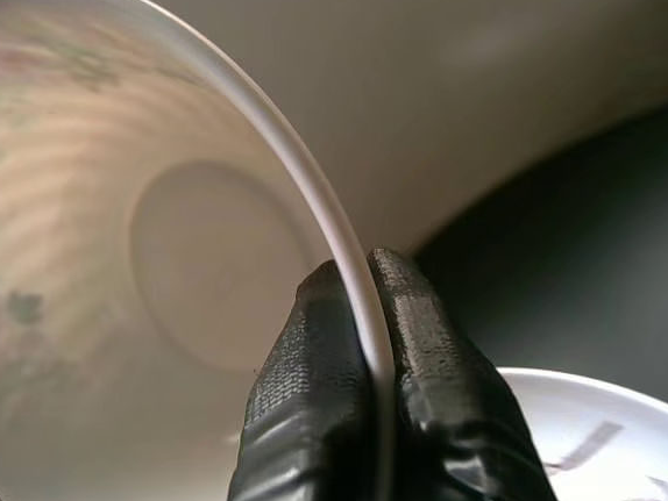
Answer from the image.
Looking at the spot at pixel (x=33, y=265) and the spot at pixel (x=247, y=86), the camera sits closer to the spot at pixel (x=247, y=86).
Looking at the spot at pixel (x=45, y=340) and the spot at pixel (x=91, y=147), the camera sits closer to the spot at pixel (x=91, y=147).
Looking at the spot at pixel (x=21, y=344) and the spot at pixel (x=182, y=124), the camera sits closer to the spot at pixel (x=182, y=124).
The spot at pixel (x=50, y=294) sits 6.0 inches from the camera.
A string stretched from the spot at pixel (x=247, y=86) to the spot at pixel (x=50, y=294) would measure 5.0 inches.
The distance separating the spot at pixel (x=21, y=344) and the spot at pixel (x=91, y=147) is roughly 2.8 inches.
